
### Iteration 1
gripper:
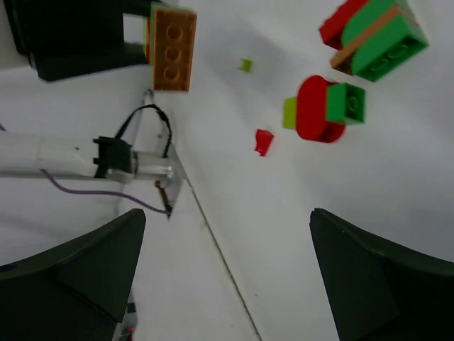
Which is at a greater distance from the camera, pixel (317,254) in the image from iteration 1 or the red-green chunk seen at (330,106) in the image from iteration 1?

Comparing how far pixel (317,254) in the image from iteration 1 and the red-green chunk seen at (330,106) in the image from iteration 1 are from the camera, the farther is the red-green chunk seen at (330,106) in the image from iteration 1.

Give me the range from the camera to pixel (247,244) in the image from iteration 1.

The distance from the camera to pixel (247,244) in the image from iteration 1 is 395mm.


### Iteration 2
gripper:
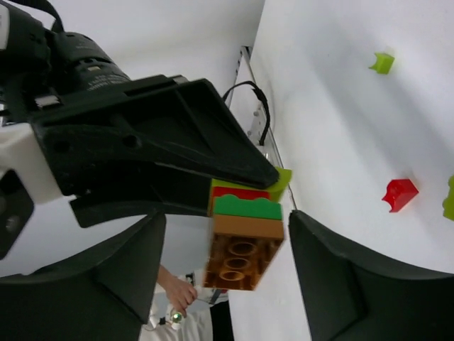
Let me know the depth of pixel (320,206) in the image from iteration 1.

Pixel (320,206) in the image from iteration 1 lies at roughly 292mm from the camera.

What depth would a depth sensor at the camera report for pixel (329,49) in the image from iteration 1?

From the lens, pixel (329,49) in the image from iteration 1 is about 292mm away.

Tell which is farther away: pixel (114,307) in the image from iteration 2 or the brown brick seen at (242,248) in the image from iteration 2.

Of pixel (114,307) in the image from iteration 2 and the brown brick seen at (242,248) in the image from iteration 2, the more distant from the viewpoint is the brown brick seen at (242,248) in the image from iteration 2.

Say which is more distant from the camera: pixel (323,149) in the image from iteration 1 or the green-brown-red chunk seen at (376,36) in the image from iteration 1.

Checking pixel (323,149) in the image from iteration 1 against the green-brown-red chunk seen at (376,36) in the image from iteration 1, the farther from the camera turns out to be pixel (323,149) in the image from iteration 1.

